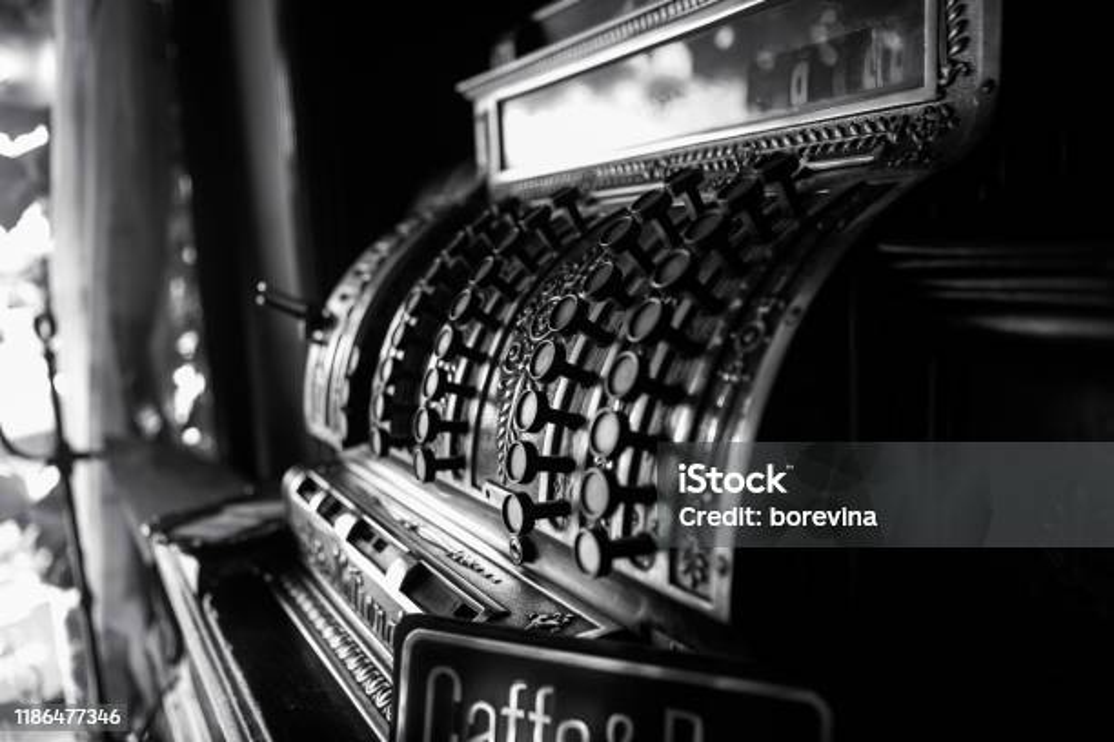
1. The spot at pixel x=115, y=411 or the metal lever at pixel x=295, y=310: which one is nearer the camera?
The metal lever at pixel x=295, y=310, it seems.
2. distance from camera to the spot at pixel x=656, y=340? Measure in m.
I'd say 0.58 m.
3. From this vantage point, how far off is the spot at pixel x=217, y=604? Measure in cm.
Roughly 77 cm.
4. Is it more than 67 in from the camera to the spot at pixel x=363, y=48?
Nope
